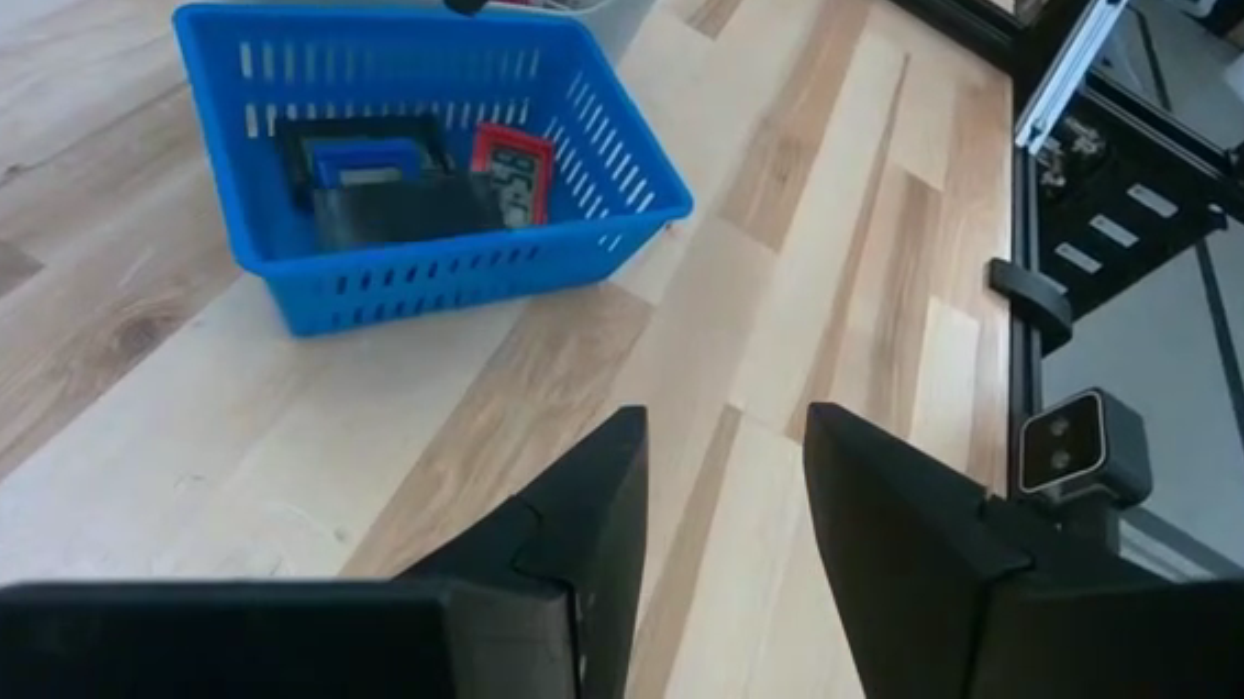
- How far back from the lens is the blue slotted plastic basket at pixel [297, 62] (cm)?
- roughly 26.0 cm
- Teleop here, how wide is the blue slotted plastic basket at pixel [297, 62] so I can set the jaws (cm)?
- roughly 15.2 cm
